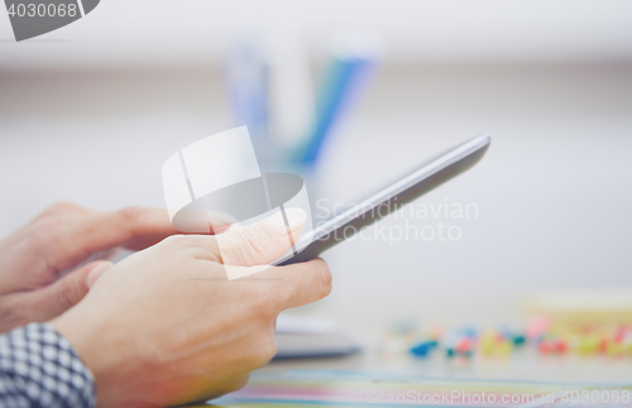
[INFO] the digital tablet at pixel (386, 201) depth from viewpoint: 39.1cm
[INFO] estimated 3D distance, the digital tablet at pixel (386, 201) to the surface at (325, 238): 4.4cm
[INFO] camera distance the surface at (24, 301) minus the surface at (325, 238): 9.1cm
[INFO] depth reading for the surface at (210, 340): 36.4cm
[INFO] distance between the surface at (24, 301) and the surface at (162, 287): 19.2cm
